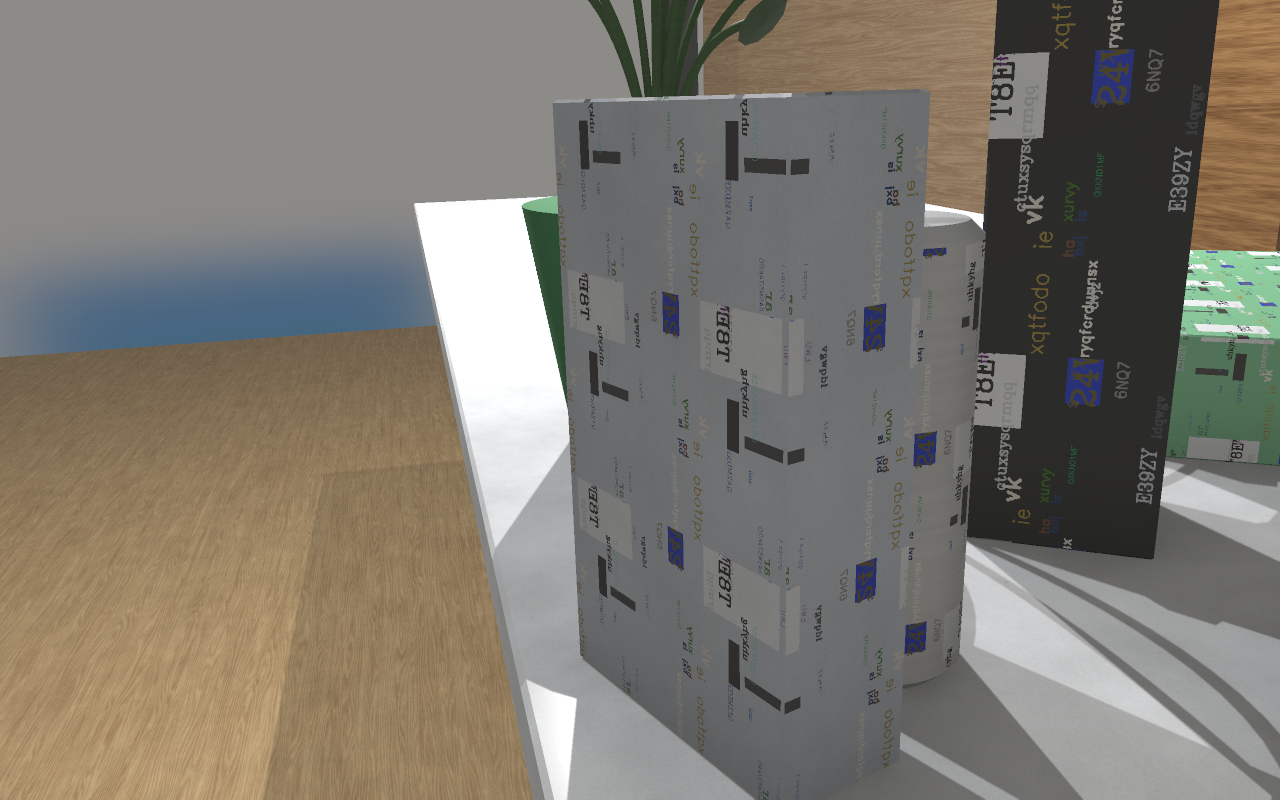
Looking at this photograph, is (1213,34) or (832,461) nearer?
(832,461)

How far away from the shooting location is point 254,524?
2619 millimetres

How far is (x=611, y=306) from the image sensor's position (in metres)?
0.274

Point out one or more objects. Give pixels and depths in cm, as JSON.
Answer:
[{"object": "box", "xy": [746, 416], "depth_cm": 23.4}]

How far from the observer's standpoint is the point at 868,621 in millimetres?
251

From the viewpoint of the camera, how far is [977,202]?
150.01 inches

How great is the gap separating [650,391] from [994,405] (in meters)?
0.178

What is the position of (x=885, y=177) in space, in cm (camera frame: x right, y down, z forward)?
(5.2, -4.7, 22.2)

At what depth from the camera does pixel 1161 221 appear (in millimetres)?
350

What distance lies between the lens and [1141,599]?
0.353 meters

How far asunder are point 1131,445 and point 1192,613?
2.45 inches

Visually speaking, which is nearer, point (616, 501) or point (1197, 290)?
point (616, 501)

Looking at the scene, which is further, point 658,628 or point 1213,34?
point 1213,34

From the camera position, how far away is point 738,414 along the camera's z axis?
0.236 m

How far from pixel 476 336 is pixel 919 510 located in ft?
1.768

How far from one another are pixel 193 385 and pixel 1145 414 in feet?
13.302

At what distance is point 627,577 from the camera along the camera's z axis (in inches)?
11.52

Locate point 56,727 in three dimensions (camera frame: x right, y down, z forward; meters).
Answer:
(-0.994, 0.558, 1.776)
